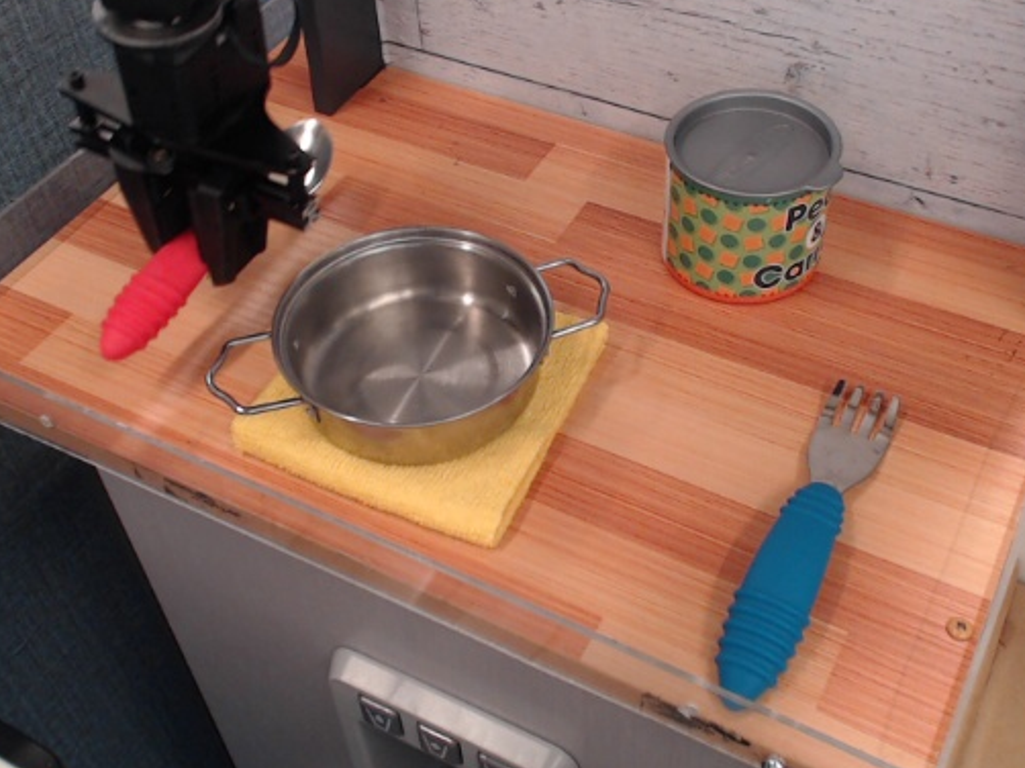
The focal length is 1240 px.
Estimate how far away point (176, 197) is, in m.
0.472
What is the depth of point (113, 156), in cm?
44.6
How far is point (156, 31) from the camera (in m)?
0.395
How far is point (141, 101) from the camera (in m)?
0.423
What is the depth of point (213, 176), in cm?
43.9
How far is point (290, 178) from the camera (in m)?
0.429
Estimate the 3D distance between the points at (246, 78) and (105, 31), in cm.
5.7
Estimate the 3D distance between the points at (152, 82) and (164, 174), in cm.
5.0
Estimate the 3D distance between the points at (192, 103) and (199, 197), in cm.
3.7
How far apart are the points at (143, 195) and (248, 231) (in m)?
0.040
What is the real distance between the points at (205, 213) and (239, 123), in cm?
3.5
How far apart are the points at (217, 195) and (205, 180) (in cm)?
1.2
